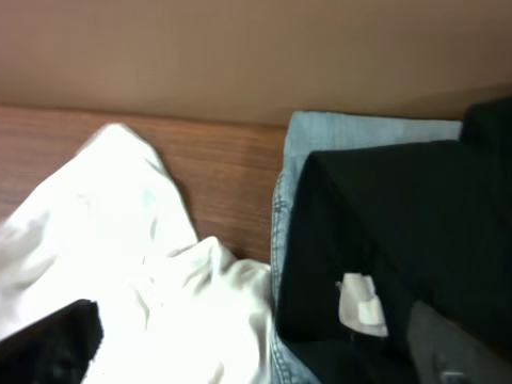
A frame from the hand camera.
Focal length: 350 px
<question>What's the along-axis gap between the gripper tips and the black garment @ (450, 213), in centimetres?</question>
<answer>7.7</answer>
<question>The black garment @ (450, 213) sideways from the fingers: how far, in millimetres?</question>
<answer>right 95</answer>
